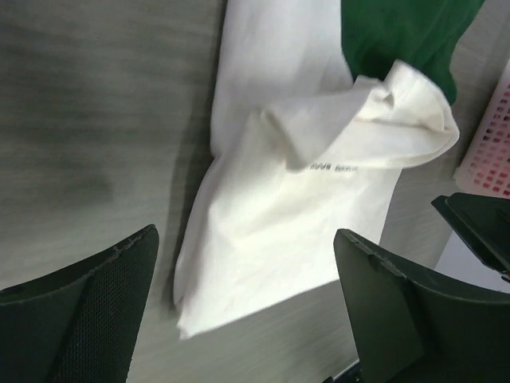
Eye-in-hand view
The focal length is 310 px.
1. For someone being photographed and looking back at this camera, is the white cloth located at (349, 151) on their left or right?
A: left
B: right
A
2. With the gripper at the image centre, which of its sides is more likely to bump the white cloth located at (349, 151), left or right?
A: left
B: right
B
